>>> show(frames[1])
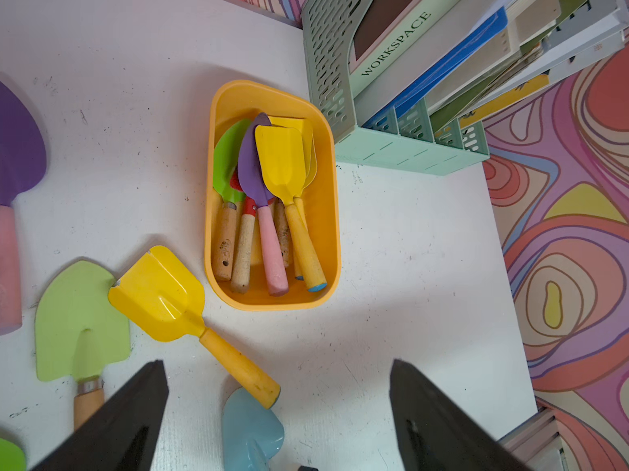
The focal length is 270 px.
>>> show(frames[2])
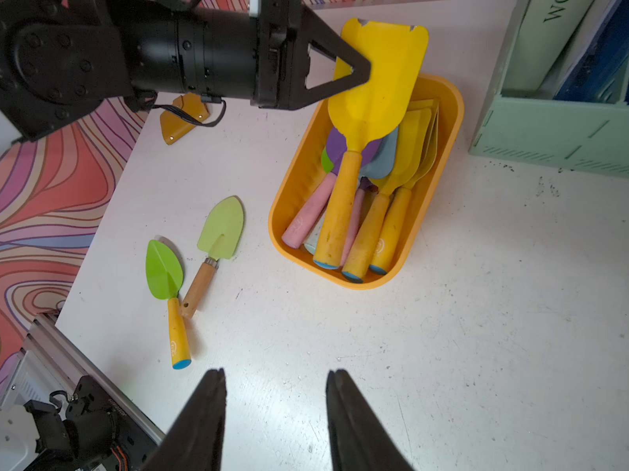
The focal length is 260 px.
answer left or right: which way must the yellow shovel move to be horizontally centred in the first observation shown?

right

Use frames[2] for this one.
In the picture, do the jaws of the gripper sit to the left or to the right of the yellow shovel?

left

